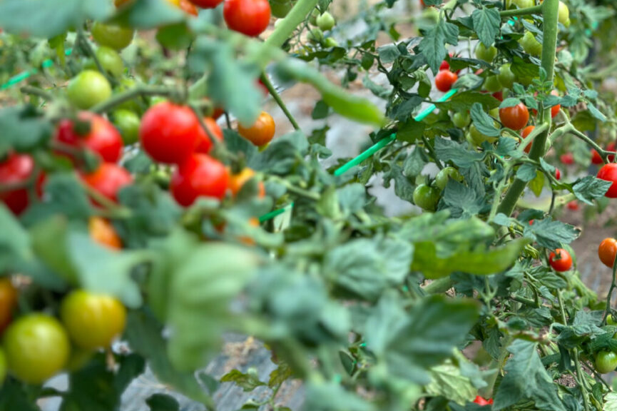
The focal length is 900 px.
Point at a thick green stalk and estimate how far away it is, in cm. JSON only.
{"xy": [546, 63], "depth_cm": 62.3}
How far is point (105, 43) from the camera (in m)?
0.474
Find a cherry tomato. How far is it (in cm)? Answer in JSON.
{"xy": [91, 135], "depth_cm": 39.7}
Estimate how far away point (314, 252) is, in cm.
40.0
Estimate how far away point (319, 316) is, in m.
0.372
